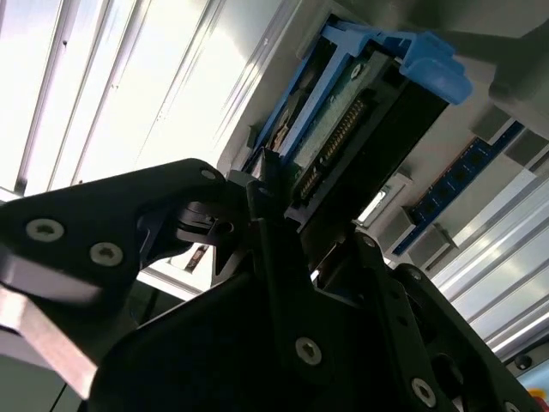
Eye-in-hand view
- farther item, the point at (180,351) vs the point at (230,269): The point at (230,269).
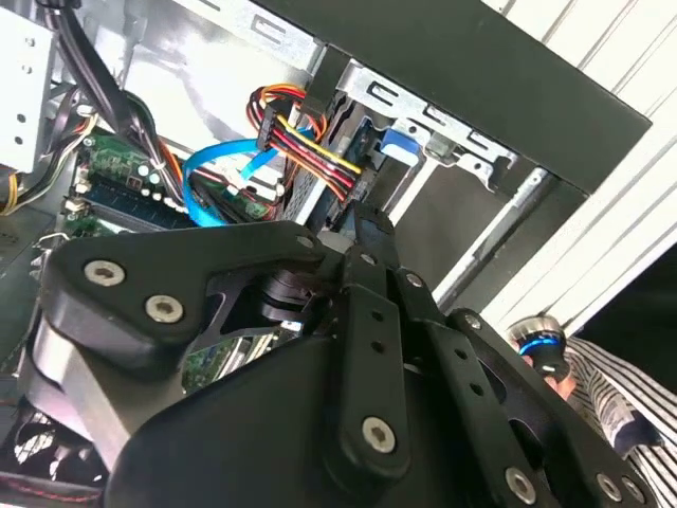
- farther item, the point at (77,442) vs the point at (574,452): The point at (77,442).
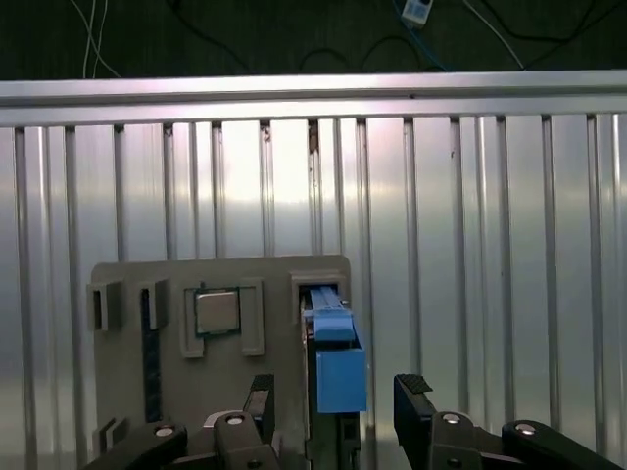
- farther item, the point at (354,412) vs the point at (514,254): The point at (514,254).
